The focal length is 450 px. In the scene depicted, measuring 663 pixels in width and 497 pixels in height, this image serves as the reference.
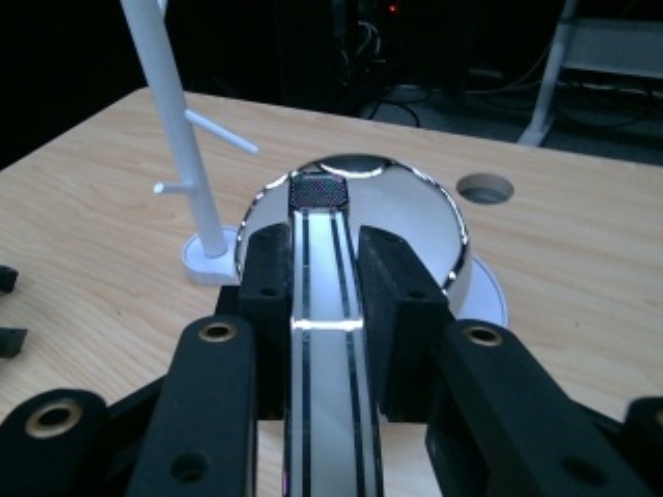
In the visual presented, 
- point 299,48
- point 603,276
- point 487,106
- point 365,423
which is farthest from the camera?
point 487,106

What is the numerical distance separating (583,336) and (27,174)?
599mm

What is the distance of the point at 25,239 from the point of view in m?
0.430

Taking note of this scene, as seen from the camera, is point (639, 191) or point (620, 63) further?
point (620, 63)

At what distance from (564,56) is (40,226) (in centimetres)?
149.9

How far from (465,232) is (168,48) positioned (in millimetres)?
204

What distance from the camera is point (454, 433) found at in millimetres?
74

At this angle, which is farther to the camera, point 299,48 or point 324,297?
point 299,48

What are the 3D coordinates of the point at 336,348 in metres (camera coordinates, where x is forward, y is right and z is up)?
(0.083, 0.001, -0.018)

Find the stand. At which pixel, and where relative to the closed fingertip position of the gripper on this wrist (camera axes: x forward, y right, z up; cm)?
(173,125), offset (17.5, -10.2, 8.8)

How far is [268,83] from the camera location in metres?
1.669

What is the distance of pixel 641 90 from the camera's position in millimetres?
1801

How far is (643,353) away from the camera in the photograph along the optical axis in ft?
0.970

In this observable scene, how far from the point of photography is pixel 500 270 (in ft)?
1.159

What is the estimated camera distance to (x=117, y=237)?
42.0 cm

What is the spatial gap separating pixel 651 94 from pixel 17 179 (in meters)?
2.076

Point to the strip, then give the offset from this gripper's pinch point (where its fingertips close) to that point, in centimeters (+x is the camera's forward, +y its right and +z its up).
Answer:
(320, 257), offset (-1.5, 0.0, 0.4)

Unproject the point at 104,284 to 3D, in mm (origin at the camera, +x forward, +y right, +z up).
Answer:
(374, -198, -32)

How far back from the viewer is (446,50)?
5.213 ft
